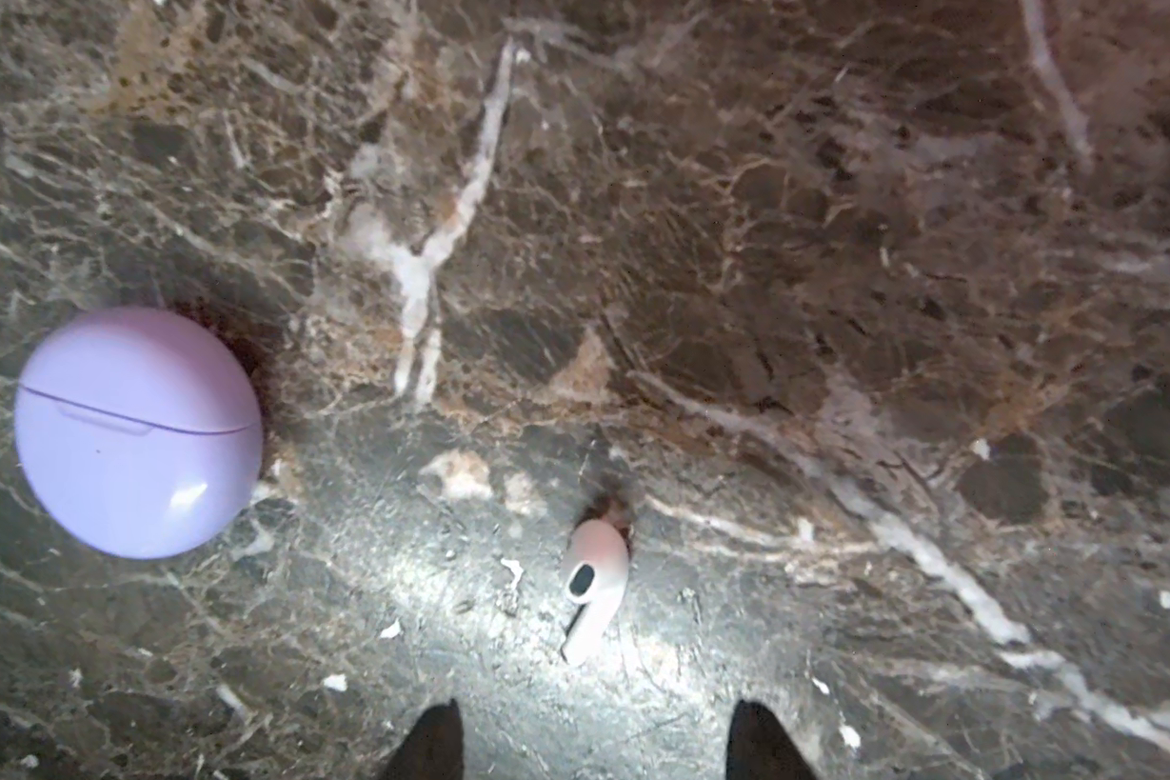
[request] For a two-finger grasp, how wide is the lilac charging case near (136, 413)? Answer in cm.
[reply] 4.8 cm
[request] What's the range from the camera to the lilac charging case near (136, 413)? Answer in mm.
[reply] 124 mm
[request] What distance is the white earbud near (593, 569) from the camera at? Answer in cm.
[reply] 12.5 cm
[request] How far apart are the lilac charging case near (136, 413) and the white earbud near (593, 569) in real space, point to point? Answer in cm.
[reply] 9.3 cm
